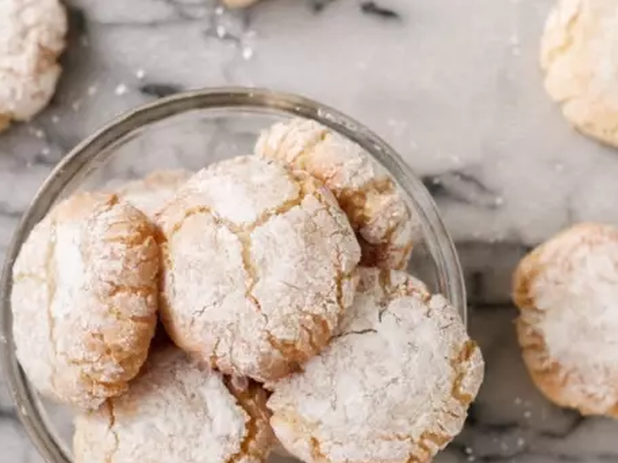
the almond cookie @ (253, 267) width (real) (cm): 5.0
estimated depth of the glass bowl (cm): 43.7
measured distance the almond cookie @ (253, 267) to the glass bowl @ (198, 149) (cm): 8.6
